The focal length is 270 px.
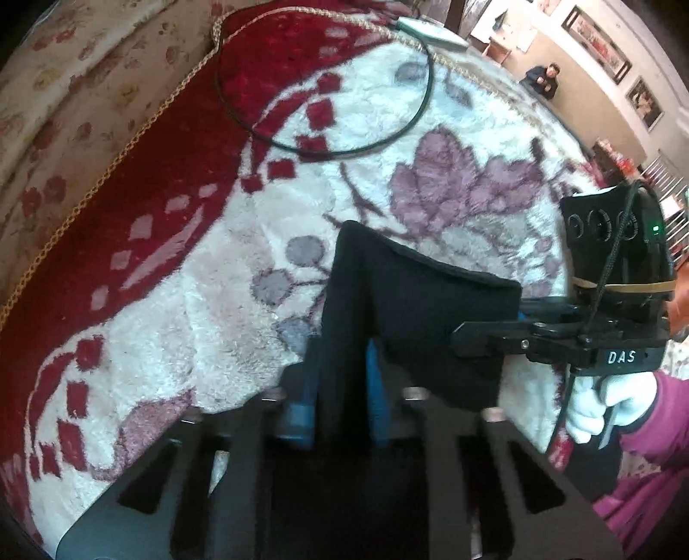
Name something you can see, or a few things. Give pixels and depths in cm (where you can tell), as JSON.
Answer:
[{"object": "black cable", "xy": [344, 154]}, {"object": "black pants", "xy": [413, 310], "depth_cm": 13.4}]

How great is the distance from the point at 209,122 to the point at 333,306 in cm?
19.1

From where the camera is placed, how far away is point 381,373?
0.308 feet

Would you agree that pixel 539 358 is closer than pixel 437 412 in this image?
No

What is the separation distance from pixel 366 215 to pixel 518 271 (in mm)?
135

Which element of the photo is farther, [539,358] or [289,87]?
[289,87]

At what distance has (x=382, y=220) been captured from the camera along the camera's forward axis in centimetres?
19.2

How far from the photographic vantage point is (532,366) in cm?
15.7

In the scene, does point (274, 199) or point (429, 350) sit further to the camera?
point (274, 199)

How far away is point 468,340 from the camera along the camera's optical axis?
12.1 cm

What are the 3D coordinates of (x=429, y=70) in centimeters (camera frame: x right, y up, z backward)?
(7.5, 18.1, -16.3)

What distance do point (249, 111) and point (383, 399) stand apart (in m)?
0.226

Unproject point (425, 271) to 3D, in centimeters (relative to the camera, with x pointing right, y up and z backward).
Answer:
(4.6, 0.6, -13.9)

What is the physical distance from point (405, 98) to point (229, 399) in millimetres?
232

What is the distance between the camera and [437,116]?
0.169 metres

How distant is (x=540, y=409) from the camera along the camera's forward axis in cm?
14.5

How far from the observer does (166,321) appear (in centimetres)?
11.6

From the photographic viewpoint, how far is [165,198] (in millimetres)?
164
